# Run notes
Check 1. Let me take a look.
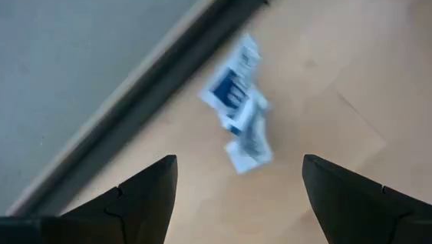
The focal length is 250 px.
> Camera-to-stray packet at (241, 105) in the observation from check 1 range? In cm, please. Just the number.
14.4
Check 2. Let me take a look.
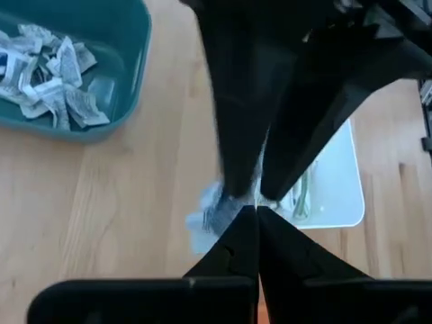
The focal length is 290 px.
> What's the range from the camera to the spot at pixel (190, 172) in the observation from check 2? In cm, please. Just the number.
32.3
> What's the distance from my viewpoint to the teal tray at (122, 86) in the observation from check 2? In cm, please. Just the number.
31.2
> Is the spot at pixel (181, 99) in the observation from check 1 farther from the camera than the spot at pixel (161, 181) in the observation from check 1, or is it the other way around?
spot at pixel (181, 99) in the observation from check 1
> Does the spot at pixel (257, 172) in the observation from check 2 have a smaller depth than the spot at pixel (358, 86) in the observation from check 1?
Yes
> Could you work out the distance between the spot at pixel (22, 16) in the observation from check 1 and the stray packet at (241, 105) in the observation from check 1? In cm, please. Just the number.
86.8
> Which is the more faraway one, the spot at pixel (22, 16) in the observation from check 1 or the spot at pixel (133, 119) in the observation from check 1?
spot at pixel (22, 16) in the observation from check 1
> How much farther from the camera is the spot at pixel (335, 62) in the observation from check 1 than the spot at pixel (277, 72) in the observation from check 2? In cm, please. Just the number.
4.9
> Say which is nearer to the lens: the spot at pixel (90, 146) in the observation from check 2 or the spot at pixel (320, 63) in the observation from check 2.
spot at pixel (320, 63) in the observation from check 2
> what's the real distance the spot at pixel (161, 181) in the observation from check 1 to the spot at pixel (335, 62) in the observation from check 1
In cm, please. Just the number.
11.8
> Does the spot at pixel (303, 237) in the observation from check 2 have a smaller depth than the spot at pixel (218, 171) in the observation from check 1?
Yes
